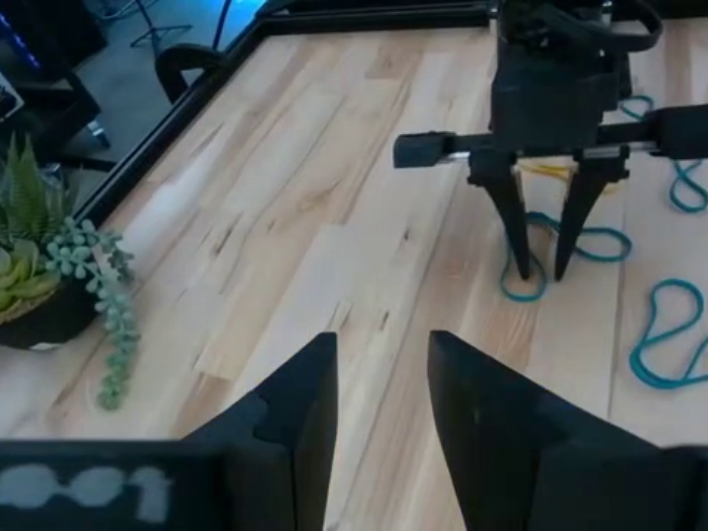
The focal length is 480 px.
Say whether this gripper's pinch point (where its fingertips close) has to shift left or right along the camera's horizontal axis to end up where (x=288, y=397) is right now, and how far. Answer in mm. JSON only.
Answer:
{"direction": "left", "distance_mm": 18}

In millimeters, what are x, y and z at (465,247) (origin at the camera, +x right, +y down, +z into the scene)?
(81, -13, 350)

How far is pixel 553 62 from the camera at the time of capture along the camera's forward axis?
0.251 meters

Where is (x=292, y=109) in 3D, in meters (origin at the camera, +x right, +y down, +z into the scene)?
(-0.067, -0.169, 0.520)

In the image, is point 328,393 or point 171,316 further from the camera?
point 171,316

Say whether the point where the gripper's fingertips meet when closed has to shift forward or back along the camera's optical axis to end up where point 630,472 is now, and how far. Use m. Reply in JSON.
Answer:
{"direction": "back", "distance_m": 0.065}

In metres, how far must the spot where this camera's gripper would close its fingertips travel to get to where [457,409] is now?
0.026

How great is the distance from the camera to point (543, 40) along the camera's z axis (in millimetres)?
257

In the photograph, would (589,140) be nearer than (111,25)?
Yes

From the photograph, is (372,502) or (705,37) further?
(705,37)

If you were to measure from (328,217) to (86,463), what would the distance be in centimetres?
37.1

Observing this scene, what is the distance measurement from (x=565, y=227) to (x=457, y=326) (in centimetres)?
9.0

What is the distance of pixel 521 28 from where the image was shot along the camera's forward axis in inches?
10.37

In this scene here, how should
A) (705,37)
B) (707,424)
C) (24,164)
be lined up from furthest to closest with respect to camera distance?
(705,37) > (24,164) > (707,424)

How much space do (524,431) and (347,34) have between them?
630 mm

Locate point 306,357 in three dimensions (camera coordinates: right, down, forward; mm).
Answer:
(-9, 17, 90)

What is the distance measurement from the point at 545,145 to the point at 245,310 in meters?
0.230

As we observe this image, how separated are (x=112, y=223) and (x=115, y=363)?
0.176m

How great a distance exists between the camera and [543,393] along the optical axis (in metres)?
0.075

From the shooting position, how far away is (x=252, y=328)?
34.4cm

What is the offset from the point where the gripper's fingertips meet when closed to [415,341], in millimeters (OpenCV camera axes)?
(32, 29, 200)

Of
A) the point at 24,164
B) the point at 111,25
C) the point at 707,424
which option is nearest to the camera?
the point at 707,424

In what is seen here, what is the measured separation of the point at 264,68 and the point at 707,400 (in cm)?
55.7

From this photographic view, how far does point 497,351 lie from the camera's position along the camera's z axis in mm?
293

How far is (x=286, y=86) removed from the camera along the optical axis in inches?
21.90

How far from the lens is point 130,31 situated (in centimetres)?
307.7

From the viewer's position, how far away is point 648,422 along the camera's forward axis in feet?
0.822
